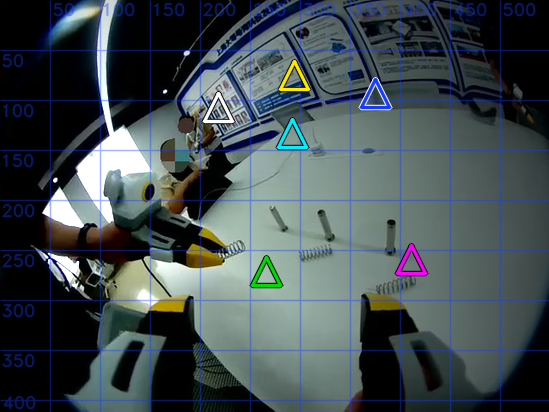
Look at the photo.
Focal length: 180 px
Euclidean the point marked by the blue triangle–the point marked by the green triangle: 1.057 metres.
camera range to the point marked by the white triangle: 3.014 metres.
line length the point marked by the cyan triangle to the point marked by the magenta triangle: 0.999 metres.
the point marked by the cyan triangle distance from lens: 1.023 metres.
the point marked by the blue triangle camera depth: 0.742 metres.
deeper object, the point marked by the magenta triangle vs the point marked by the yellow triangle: The point marked by the yellow triangle.
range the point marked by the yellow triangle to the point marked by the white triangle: 1.835 metres.
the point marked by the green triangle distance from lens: 0.296 metres.
